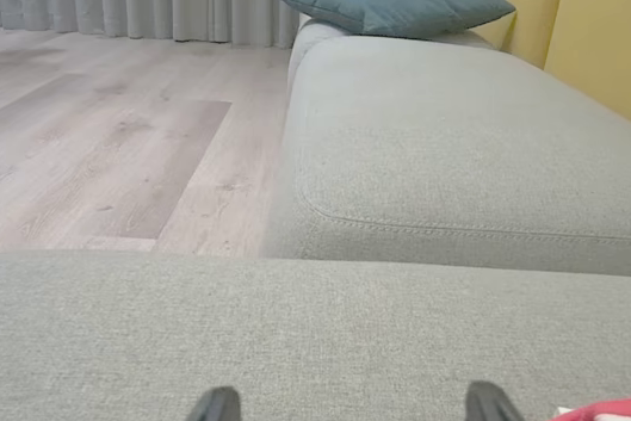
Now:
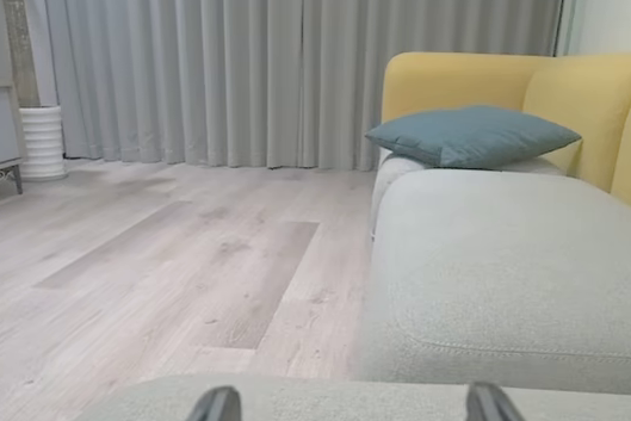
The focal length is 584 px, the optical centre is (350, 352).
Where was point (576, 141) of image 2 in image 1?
[510, 13]
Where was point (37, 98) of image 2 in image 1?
out of view
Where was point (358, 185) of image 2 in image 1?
[276, 62]
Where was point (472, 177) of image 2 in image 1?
[398, 45]
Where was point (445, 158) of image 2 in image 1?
[368, 23]
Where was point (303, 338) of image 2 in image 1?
[211, 227]
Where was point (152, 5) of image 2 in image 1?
out of view
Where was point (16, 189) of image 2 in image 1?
out of view
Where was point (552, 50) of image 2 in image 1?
out of view
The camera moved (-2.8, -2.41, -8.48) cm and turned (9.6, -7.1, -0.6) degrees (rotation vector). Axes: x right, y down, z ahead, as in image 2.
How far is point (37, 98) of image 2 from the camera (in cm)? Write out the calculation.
Same point in image 1: out of view, so can't triangulate
Depth by eye ≈ 305.3 cm
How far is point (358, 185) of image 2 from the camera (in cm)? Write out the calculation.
Same point in image 1: (276, 62)
Lens distortion: small
Without the rotation = (276, 62) rotated by (-9.6, 7.1, 0.6) degrees = (354, 177)
Disparity in y = 177 − 185 = -8 px, too small to triangulate
Depth by eye ≈ 320.0 cm
